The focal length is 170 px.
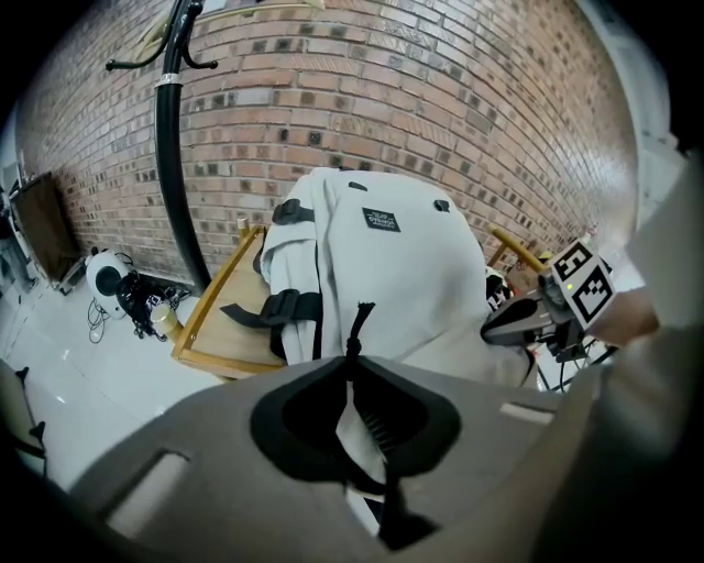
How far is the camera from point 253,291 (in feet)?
0.72

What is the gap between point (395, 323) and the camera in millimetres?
142

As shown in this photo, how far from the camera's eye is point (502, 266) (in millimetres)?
828

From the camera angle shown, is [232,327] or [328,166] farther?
[328,166]

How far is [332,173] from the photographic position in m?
0.25

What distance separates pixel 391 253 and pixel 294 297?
0.343 ft

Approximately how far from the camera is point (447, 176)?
19.96 inches

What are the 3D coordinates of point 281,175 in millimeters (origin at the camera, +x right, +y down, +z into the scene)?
(-241, -354, 488)

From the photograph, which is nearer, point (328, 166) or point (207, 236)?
point (328, 166)

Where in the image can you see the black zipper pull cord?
(356,324)

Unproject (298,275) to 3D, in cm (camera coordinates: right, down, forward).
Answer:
(-5.3, -0.4, 16.0)

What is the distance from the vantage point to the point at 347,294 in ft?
0.46

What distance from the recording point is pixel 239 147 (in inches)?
15.87

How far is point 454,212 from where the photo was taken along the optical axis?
0.895ft

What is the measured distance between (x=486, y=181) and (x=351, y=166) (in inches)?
21.65

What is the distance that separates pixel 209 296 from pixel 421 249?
0.935 feet

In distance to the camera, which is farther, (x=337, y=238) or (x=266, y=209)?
(x=266, y=209)

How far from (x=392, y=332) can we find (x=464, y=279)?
0.14 metres
